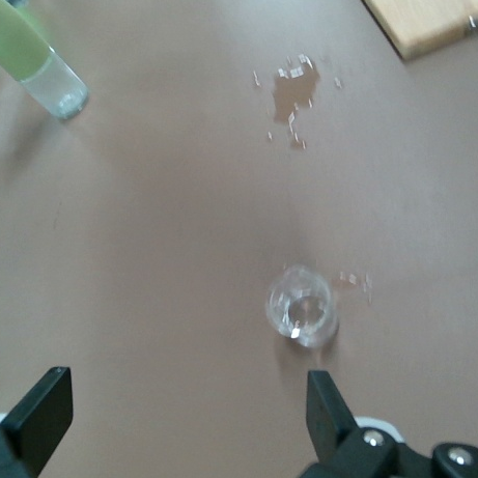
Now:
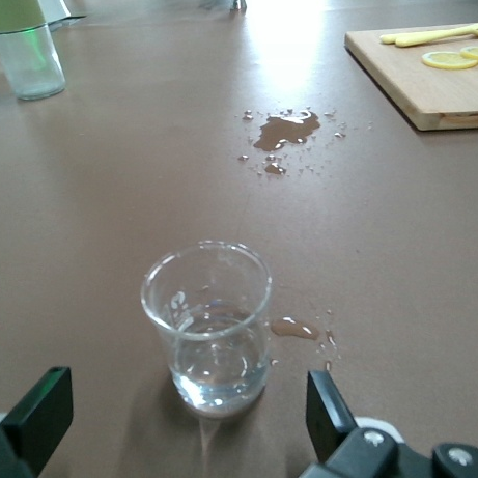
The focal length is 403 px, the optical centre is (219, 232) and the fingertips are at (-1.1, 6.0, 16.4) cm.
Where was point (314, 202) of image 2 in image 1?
[336, 170]
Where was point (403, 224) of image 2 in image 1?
[404, 173]
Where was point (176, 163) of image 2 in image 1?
[222, 159]
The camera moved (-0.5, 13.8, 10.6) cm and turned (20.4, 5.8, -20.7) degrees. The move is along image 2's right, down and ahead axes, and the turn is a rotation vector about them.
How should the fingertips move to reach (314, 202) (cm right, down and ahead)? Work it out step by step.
Match in image 1: (336, 170)
Lens distortion: small
Corrected for the turn = (336, 170) rotated by (-20.4, -5.8, 20.7) degrees = (284, 350)
Parallax in y = 350 - 202 = 148 px
Pixels from centre = 350 - 232 = 118 px
Depth = (focal length · move down - pixels from centre · move ahead) / parallax = (403 · 13.8 - 118 · 10.6) / 148 = (5561.4 - 1250.8) / 148 = 4310.6 / 148 = 29.1 cm
Right of the camera = (x - centre x) · depth / focal length = (314 - 219) · 29.1 / 403 = 6.9 cm
Down from the camera = (y - centre y) · depth / focal length = (202 - 232) · 29.1 / 403 = -2.2 cm
From the fingertips = (right, down, depth) - fingertips = (6.9, -2.2, 29.1) - (-1.1, 6.0, 16.4) = (8.0, -8.2, 12.7) cm
Would closing now pinch that exact spot? no
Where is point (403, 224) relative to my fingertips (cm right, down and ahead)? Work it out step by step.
Match in image 1: (404, 173)
Lens distortion: small
Corrected for the turn = (404, 173) rotated by (-20.4, -5.8, 20.7) degrees = (346, 377)
Parallax in y = 377 - 224 = 153 px
Pixels from centre = 377 - 232 = 145 px
Depth = (focal length · move down - pixels from centre · move ahead) / parallax = (403 · 13.8 - 145 · 10.6) / 153 = (5561.4 - 1537) / 153 = 4024.4 / 153 = 26.3 cm
Right of the camera = (x - centre x) · depth / focal length = (403 - 219) · 26.3 / 403 = 12.0 cm
Down from the camera = (y - centre y) · depth / focal length = (224 - 232) · 26.3 / 403 = -0.5 cm
From the fingertips = (right, down, depth) - fingertips = (12.0, -0.5, 26.3) - (-1.1, 6.0, 16.4) = (13.1, -6.5, 9.9) cm
Would closing now pinch that exact spot? no
